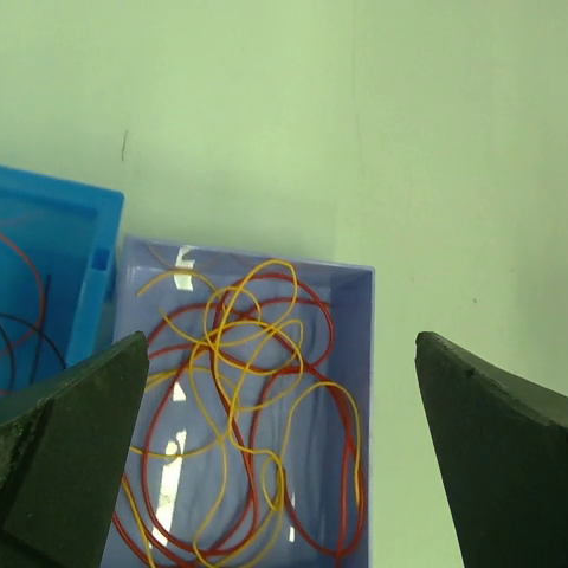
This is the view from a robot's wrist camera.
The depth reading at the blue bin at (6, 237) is 11.2 in.
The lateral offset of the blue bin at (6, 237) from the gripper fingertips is 6.7 in left.
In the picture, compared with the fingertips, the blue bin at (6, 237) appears higher.
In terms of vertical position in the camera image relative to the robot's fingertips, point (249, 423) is further down.
